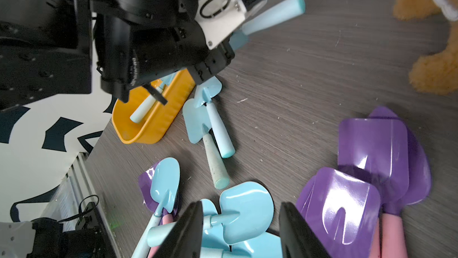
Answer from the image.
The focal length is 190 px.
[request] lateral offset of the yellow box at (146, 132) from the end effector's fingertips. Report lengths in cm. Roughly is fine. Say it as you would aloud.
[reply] twenty-one centimetres to the left
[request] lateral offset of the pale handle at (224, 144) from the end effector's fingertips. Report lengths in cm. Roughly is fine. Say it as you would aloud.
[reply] three centimetres to the left
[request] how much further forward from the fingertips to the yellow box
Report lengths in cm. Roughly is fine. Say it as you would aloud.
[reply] twenty-seven centimetres
